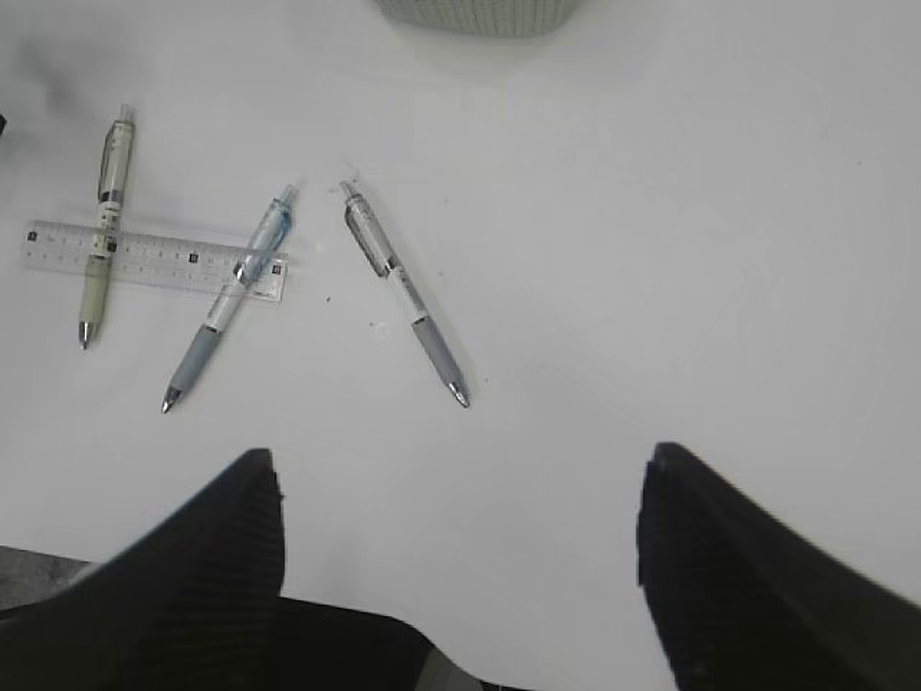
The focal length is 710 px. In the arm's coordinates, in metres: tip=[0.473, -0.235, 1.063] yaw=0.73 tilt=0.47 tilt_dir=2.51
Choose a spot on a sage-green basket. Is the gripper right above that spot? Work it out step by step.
Sage-green basket: at (525, 22)
Spot straight below the gripper: (500, 381)
Gap right in the image ≈ 0.016 m
Gap up in the image ≈ 0.199 m
Image right, in the arm's axes = (cos(yaw), sin(yaw)) = (cos(0.73), sin(0.73)) = (0.745, 0.667)
Image up, in the arm's axes = (-sin(yaw), cos(yaw)) = (-0.667, 0.745)
Move = gap right · image right + gap up · image up = 0.016 · (0.745, 0.667) + 0.199 · (-0.667, 0.745) = (-0.121, 0.159) m
Target = tip + move = (0.473, -0.235) + (-0.121, 0.159) = (0.352, -0.076) m
Length of the move = √((-0.121)² + 0.159²) = 0.200 m
Lined up (within 0.02 m)? 0.200 ≥ 0.02, so no
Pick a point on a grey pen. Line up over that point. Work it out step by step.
Grey pen: at (363, 222)
Spot straight below the gripper: (500, 381)
Gap right in the image ≈ -0.079 m
Gap up in the image ≈ 0.092 m
Image right, in the arm's axes = (cos(yaw), sin(yaw)) = (cos(0.73), sin(0.73)) = (0.745, 0.667)
Image up, in the arm's axes = (-sin(yaw), cos(yaw)) = (-0.667, 0.745)
Move = gap right · image right + gap up · image up = -0.079 · (0.745, 0.667) + 0.092 · (-0.667, 0.745) = (-0.120, 0.016) m
Target = tip + move = (0.473, -0.235) + (-0.120, 0.016) = (0.353, -0.219) m
Length of the move = √((-0.120)² + 0.016²) = 0.121 m
Lined up before the move (within 0.02 m)? 0.121 ≥ 0.02, so no
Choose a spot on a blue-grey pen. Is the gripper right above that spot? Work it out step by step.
Blue-grey pen: at (274, 229)
Spot straight below the gripper: (500, 381)
Gap right in the image ≈ -0.132 m
Gap up in the image ≈ 0.090 m
Image right, in the arm's axes = (cos(yaw), sin(yaw)) = (cos(0.73), sin(0.73)) = (0.745, 0.667)
Image up, in the arm's axes = (-sin(yaw), cos(yaw)) = (-0.667, 0.745)
Move = gap right · image right + gap up · image up = -0.132 · (0.745, 0.667) + 0.090 · (-0.667, 0.745) = (-0.158, -0.021) m
Target = tip + move = (0.473, -0.235) + (-0.158, -0.021) = (0.315, -0.256) m
Length of the move = √((-0.158)² + (-0.021)²) = 0.159 m
Lined up (within 0.02 m)? 0.159 ≥ 0.02, so no
